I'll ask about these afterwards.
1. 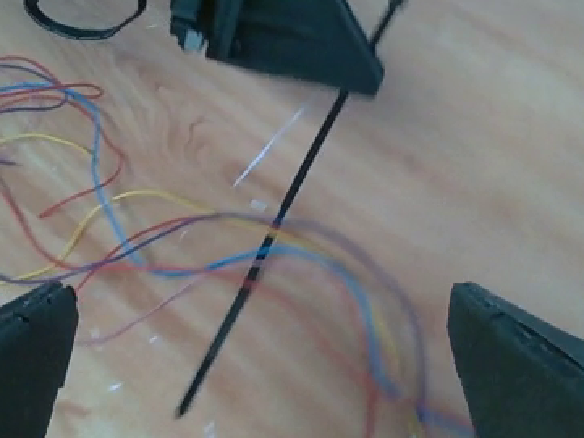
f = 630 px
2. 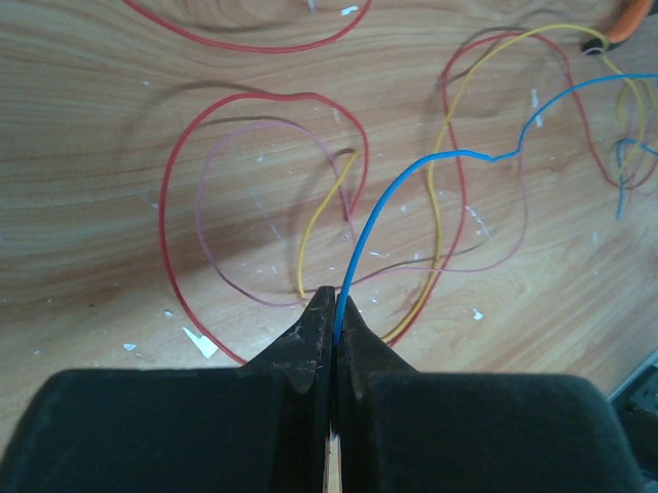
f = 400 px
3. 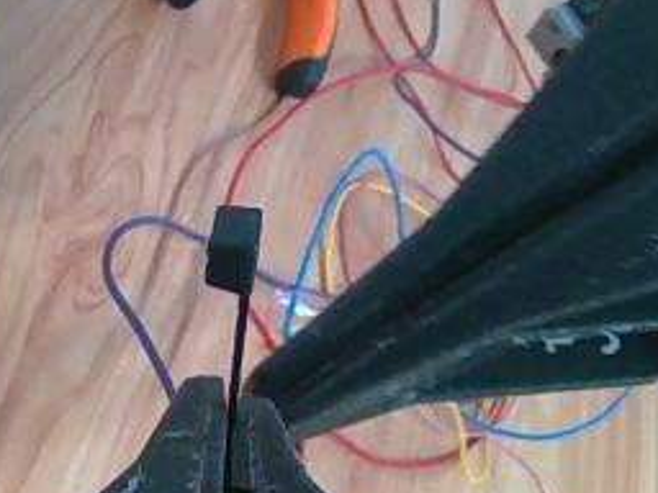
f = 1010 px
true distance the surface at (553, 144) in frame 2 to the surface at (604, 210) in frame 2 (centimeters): 10.5
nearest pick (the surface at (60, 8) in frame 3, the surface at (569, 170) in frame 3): surface at (569, 170) in frame 3
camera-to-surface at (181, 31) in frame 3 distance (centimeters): 28.2
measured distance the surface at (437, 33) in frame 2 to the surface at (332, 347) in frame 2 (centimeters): 18.9
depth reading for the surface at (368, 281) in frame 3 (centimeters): 14.7
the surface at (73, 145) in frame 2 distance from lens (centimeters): 13.2
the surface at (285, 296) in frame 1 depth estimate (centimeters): 33.5
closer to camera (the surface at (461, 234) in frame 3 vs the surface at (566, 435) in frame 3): surface at (461, 234) in frame 3
